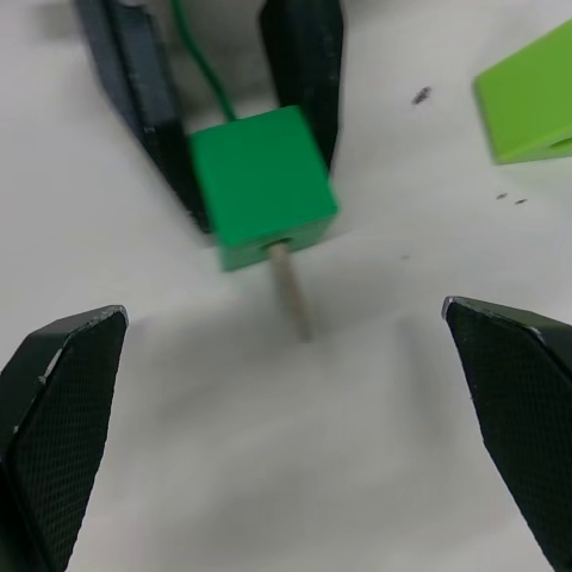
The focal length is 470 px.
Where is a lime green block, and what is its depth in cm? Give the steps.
Position in the image: (547, 100)
Edges: (532, 43), (564, 155)
Span in pixels = √((564 − 532)² + (155 − 43)²) = 116 px
Physical span ≈ 3.4 cm
Depth = focal length × physical span ÷ span in pixels = 470 × 3.4 ÷ 116 = 13.8 cm
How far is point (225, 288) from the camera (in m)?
0.13
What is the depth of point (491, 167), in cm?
14.2
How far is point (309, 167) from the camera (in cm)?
11.0
